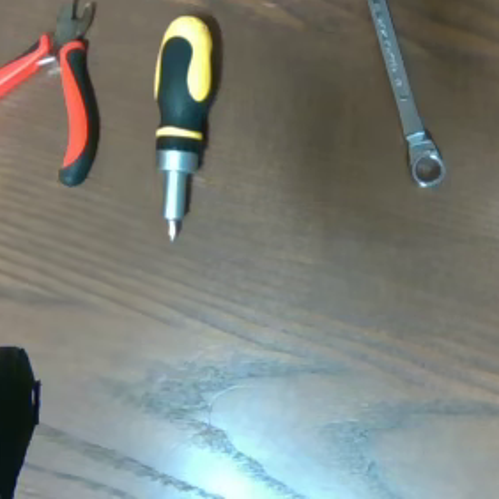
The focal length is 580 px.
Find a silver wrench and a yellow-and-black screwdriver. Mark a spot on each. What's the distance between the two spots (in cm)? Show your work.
Silver wrench: pixel (427, 165), depth ≈ 32.0 cm
Yellow-and-black screwdriver: pixel (183, 71), depth ≈ 30.3 cm
Gap across the image ≈ 14.1 cm
Depth gap = 32.0 − 30.3 = 1.7 cm
Distance = √(gap across the image² + depth gap²) = √(14.1² + 1.7²) = 14.2 cm
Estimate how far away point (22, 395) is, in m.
0.093
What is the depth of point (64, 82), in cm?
32.3
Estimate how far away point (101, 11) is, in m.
0.339
